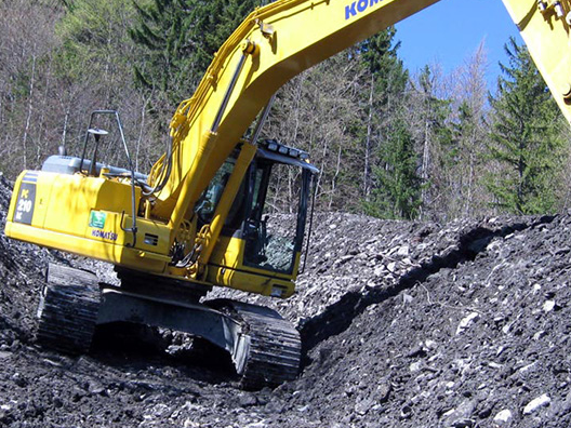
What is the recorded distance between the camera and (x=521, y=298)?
7.62 m

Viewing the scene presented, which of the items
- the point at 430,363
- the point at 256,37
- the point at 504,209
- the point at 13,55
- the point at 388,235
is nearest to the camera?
the point at 430,363

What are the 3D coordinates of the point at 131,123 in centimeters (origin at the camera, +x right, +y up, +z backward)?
(-572, 335, -3339)

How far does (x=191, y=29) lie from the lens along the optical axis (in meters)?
34.6

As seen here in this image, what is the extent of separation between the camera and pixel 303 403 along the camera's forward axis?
814 cm

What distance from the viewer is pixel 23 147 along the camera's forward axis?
3013cm

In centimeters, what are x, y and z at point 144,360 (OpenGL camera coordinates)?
(-150, -156, -947)

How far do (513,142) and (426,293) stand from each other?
19.1 metres

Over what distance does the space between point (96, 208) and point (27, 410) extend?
3.08 metres

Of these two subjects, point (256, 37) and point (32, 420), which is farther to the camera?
point (256, 37)

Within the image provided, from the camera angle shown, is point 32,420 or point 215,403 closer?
point 32,420

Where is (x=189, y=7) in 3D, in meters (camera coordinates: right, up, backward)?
(-3.79, 8.19, -35.79)

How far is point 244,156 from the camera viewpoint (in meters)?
9.23

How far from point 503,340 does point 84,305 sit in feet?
13.0

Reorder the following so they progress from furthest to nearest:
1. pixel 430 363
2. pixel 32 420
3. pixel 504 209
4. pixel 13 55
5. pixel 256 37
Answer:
pixel 13 55
pixel 504 209
pixel 256 37
pixel 430 363
pixel 32 420

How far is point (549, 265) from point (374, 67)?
91.0ft

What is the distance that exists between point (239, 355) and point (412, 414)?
237cm

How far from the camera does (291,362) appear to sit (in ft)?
28.4

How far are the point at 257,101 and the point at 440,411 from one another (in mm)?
3832

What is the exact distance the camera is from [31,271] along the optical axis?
13.7 meters

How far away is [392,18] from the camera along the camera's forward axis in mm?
8317

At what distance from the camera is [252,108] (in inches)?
357
